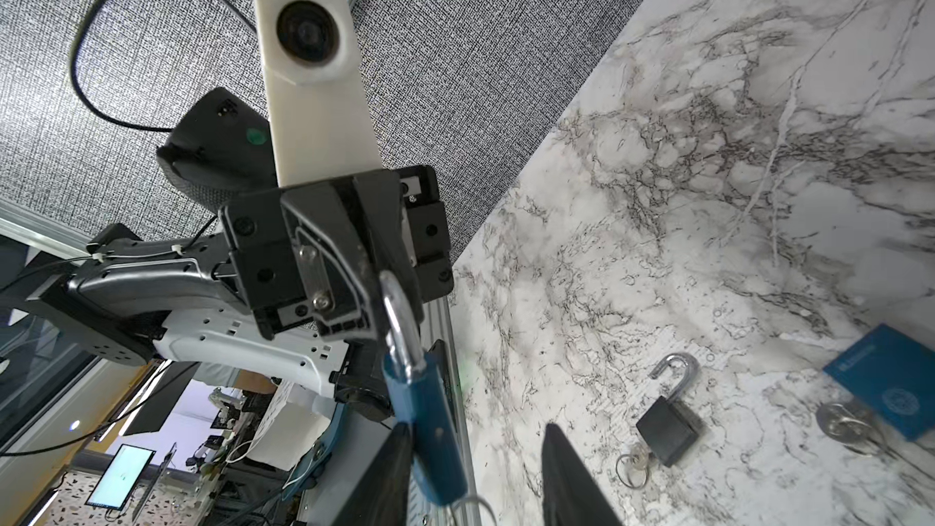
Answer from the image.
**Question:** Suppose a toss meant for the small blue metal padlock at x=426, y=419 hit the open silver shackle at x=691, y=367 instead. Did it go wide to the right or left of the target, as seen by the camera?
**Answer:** right

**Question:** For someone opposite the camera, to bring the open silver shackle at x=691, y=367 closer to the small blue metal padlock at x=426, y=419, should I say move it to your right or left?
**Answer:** right

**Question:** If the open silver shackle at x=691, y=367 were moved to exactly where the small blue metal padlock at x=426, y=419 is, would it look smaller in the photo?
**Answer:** no

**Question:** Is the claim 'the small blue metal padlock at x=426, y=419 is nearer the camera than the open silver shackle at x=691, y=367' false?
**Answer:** no

